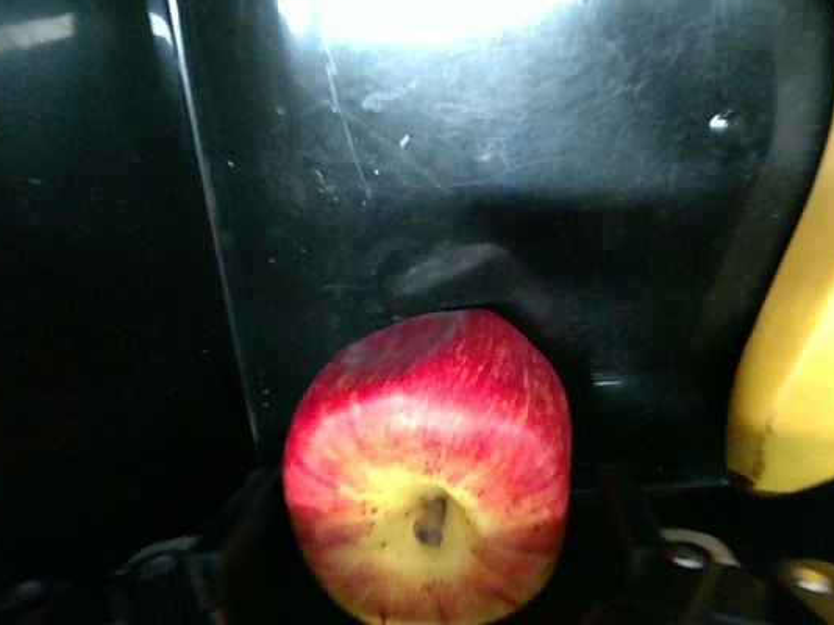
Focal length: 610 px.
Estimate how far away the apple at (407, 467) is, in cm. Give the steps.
Actual size ≈ 5.9 cm
Edges: (283, 467), (569, 467)
Size in the image = 569 − 283 = 286 px
Depth = focal length × actual size ÷ size in the image = 610 × 5.9 ÷ 286 = 12.6 cm
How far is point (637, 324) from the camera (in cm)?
17.7
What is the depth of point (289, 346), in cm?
18.5
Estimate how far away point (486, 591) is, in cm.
12.4
